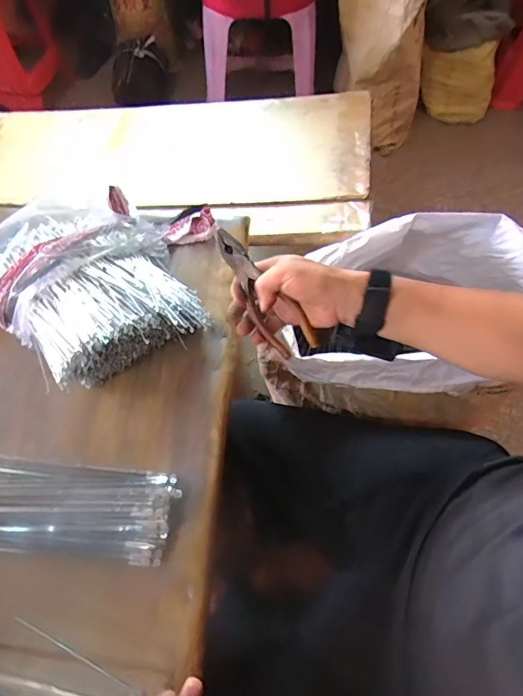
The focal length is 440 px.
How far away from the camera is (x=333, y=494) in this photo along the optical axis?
503 mm

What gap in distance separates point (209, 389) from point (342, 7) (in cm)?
142.4

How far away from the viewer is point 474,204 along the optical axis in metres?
1.702

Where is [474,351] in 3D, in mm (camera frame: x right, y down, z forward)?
(193, 3, 398)

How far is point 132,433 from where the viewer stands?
44.9cm

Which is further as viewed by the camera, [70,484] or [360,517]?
[360,517]

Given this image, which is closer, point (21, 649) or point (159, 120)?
point (21, 649)

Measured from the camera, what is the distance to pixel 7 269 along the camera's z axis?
1.547 ft

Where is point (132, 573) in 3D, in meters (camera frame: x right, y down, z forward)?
(-0.112, 0.196, 0.384)

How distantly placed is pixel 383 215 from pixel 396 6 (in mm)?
613

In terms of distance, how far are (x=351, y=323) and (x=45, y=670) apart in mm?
396

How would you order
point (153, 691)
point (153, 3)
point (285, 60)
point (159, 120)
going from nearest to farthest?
point (153, 691), point (159, 120), point (153, 3), point (285, 60)

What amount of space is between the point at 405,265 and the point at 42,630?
724 mm

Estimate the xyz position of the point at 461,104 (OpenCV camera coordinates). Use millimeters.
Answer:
(882, -1078, 1916)

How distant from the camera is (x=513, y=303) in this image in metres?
0.384

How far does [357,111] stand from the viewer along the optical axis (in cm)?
89.0

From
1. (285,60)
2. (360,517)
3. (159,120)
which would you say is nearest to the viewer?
(360,517)

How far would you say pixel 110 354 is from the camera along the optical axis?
0.440 meters

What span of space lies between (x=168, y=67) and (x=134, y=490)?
5.926 ft

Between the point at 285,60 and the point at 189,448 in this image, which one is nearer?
the point at 189,448

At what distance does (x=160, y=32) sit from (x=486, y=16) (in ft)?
4.233

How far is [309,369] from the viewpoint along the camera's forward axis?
0.558 metres

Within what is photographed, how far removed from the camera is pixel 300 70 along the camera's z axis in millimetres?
1431
